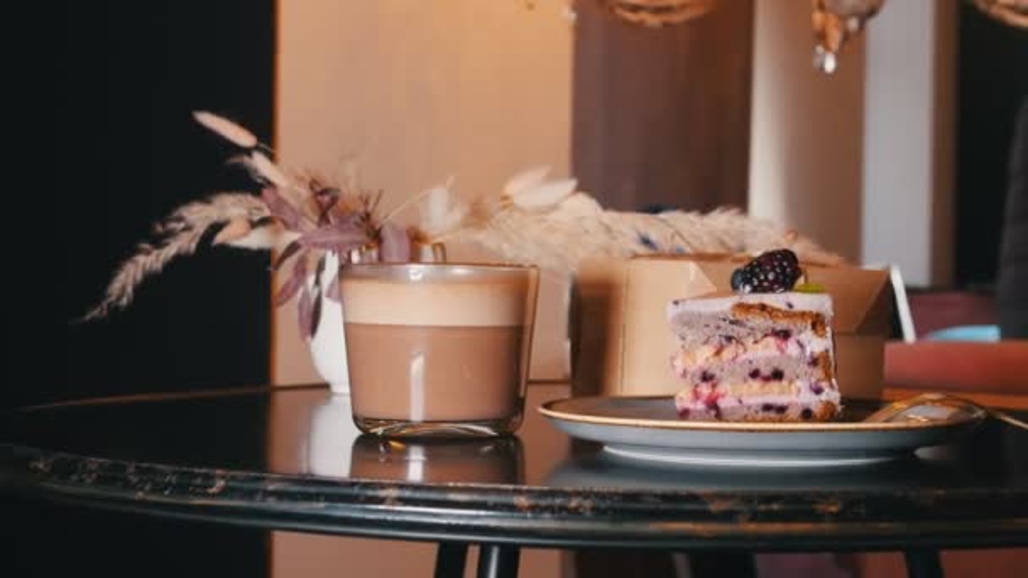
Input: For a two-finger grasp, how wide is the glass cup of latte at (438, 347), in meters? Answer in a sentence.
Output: Side to side, the width of the glass cup of latte at (438, 347) is about 0.09 m.
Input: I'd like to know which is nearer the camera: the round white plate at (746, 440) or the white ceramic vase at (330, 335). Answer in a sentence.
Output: Of the round white plate at (746, 440) and the white ceramic vase at (330, 335), the shallower in depth is the round white plate.
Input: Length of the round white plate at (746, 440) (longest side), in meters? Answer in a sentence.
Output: Taking its longest dimension, the round white plate at (746, 440) measures about 0.19 m.
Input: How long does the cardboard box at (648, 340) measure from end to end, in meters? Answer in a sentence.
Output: Based on the photo, the length of the cardboard box at (648, 340) is estimated at 0.18 m.
